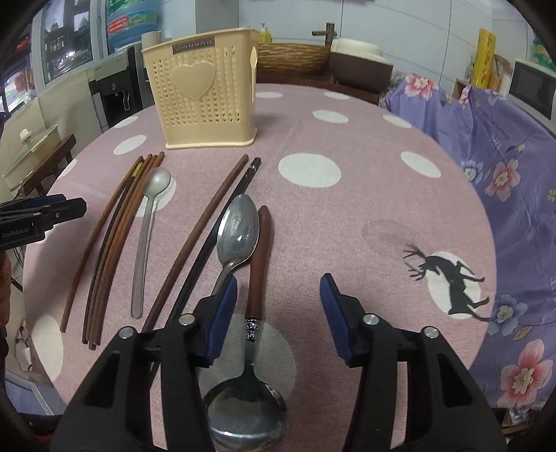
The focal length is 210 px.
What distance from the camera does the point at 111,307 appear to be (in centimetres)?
11.6

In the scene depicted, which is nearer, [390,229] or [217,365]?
[217,365]

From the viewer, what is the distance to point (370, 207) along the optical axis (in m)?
0.19

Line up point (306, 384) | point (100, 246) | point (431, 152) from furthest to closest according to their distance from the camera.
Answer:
point (431, 152) → point (100, 246) → point (306, 384)

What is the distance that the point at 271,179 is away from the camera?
0.22 metres

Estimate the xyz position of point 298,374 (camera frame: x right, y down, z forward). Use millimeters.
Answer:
(11, 86, 100)

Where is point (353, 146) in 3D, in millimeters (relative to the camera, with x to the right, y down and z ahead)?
(106, -111, 277)

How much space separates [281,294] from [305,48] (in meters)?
0.84

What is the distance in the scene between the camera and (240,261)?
142 millimetres

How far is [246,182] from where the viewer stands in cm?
20.8

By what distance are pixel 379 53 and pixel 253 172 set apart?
2.302ft

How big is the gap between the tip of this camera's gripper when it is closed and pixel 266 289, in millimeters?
14

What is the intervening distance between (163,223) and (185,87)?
6.55 inches

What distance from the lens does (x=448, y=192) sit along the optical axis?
8.70 inches

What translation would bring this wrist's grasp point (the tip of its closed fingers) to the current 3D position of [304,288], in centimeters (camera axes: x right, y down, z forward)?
(1.7, 0.7, 0.9)

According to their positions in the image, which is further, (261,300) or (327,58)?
(327,58)

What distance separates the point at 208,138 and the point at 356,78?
0.61 meters

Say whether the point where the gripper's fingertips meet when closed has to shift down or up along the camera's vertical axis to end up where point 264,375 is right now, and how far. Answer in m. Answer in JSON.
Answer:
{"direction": "down", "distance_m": 0.049}

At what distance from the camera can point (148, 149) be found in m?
0.28

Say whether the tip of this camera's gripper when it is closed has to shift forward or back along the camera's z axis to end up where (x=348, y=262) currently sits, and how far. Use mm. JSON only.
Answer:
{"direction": "forward", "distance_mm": 23}

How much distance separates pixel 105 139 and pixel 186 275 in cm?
43.4

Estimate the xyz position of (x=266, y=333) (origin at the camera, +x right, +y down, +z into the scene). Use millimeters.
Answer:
(-7, 66, 117)

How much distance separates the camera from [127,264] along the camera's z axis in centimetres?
14.3

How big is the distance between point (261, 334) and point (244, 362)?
0.068 feet

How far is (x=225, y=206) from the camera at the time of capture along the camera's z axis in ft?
0.60

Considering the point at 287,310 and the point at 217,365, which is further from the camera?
the point at 287,310

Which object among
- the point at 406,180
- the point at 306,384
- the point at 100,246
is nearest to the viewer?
the point at 306,384
